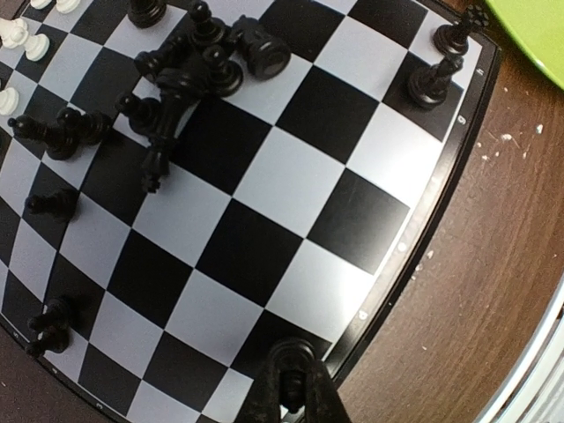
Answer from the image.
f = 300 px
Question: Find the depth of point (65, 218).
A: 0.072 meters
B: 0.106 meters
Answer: B: 0.106 meters

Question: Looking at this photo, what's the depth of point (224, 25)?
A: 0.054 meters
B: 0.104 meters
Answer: B: 0.104 meters

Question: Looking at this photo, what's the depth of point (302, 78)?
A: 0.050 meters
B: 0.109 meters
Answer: B: 0.109 meters

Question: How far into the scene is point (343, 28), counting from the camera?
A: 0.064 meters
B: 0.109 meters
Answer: B: 0.109 meters

